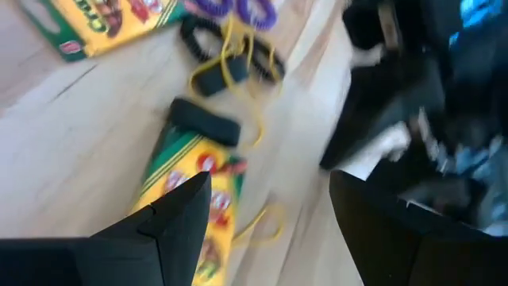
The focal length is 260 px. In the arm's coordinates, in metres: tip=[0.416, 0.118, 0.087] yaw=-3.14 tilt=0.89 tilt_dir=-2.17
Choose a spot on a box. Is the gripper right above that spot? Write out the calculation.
Box: at (186, 165)
Going straight down, the gripper lands at: (188, 205)
Error right in the image: about -0.009 m
Error up in the image: about 0.025 m
Image right, in the arm's axes = (cos(yaw), sin(yaw)) = (cos(-3.14), sin(-3.14)) = (-1.000, -0.002)
Image up, in the arm's axes = (-sin(yaw), cos(yaw)) = (0.002, -1.000)
Move = error right * image right + error up * image up = -0.009 * (-1.000, -0.002) + 0.025 * (0.002, -1.000) = (0.009, -0.025) m
Target = tip + move = (0.416, 0.118) + (0.009, -0.025) = (0.425, 0.093) m
Distance to move = sqrt(0.009^2 + (-0.025)^2) = 0.027 m
Lined up (within 0.02 m)? 0.027 >= 0.02, so no
